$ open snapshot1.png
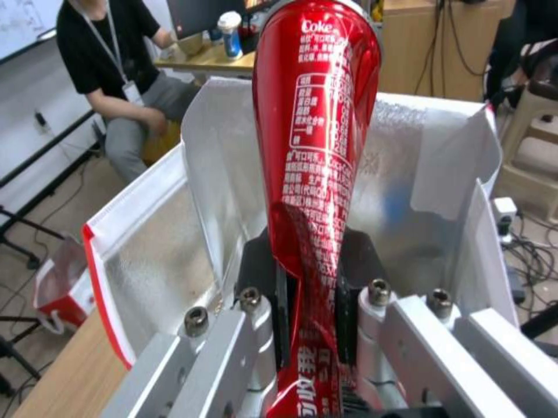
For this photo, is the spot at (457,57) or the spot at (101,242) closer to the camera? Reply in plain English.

The spot at (101,242).

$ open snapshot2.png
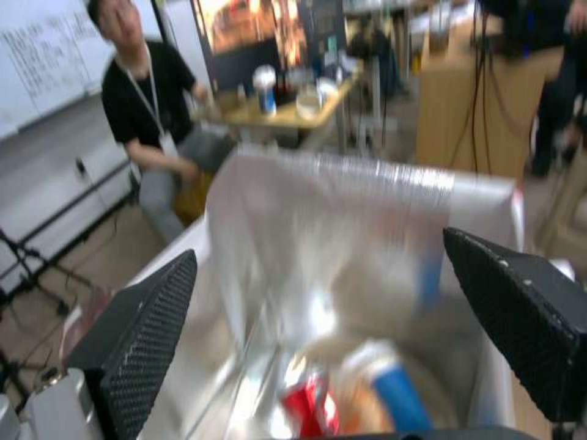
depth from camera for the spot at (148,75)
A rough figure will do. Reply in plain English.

Estimated at 1.6 m.

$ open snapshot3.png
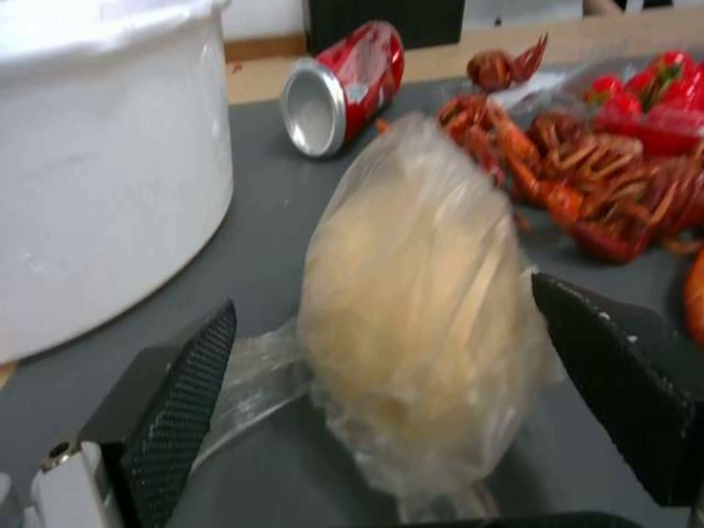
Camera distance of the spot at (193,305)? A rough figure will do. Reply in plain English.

Somewhere near 0.2 m.

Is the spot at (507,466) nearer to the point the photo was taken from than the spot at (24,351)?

Yes.

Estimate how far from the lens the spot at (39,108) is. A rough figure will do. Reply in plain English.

That's 0.1 m.

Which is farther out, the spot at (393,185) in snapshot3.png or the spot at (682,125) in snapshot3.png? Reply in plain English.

The spot at (682,125) in snapshot3.png is further.

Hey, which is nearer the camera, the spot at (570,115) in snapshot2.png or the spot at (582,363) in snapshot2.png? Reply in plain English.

The closer one is the spot at (582,363) in snapshot2.png.

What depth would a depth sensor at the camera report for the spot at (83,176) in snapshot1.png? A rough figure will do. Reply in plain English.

That's 2.3 m.

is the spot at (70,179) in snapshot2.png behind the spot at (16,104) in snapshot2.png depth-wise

Yes.

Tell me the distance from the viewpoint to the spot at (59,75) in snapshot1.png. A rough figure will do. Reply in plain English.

Roughly 2.2 m from the viewpoint.

